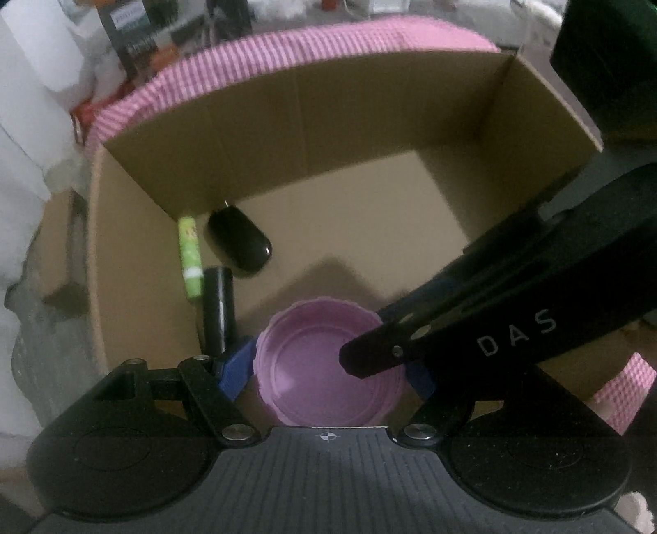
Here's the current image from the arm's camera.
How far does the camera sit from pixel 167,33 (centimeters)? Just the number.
60.0
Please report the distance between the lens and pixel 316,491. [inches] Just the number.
1.7
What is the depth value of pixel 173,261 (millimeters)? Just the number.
192
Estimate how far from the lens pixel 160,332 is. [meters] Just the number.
0.142
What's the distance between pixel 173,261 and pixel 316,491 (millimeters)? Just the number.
188
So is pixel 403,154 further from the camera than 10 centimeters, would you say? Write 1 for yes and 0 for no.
1
